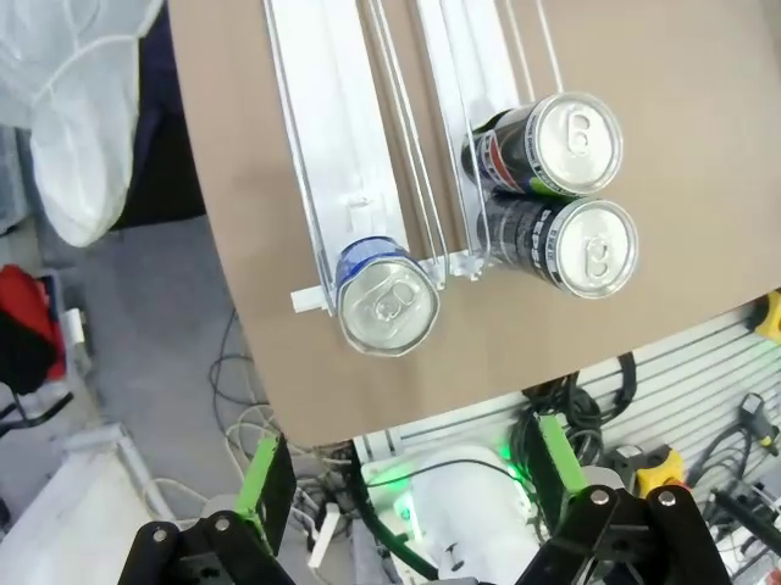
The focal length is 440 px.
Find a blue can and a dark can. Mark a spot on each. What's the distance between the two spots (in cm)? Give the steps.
Blue can: pixel (386, 295), depth ≈ 21.8 cm
Dark can: pixel (557, 145), depth ≈ 20.5 cm
Gap in the image plane ≈ 11.7 cm
Depth gap = 21.8 − 20.5 = 1.3 cm
Distance = √(gap in the image plane² + depth gap²) = √(11.7² + 1.3²) = 11.8 cm
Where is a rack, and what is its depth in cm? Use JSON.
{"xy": [339, 152], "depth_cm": 32.2}
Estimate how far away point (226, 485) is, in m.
1.39
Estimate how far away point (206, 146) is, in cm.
31.1
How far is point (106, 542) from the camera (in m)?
1.06
